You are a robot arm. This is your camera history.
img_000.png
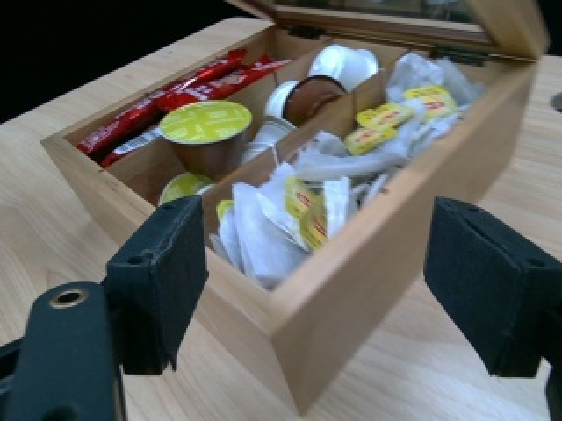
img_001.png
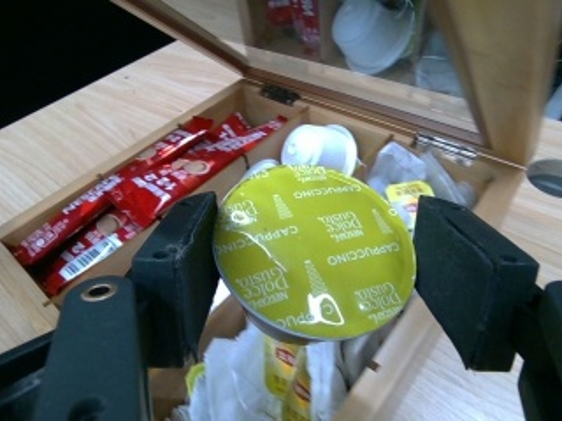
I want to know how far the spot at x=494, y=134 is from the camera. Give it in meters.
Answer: 0.177 m.
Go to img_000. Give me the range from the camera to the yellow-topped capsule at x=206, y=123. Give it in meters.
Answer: 0.217 m.
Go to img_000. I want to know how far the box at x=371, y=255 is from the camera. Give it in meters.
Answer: 0.156 m.
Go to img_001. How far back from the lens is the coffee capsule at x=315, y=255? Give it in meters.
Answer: 0.083 m.
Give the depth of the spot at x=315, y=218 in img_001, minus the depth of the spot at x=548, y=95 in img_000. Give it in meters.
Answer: -0.239 m.
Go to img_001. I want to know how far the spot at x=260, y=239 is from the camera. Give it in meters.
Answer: 0.084 m.
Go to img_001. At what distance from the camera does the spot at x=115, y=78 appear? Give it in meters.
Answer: 0.536 m.
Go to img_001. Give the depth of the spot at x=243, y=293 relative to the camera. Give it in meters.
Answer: 0.077 m.
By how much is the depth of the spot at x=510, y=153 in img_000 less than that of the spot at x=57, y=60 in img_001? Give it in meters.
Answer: 0.549 m.
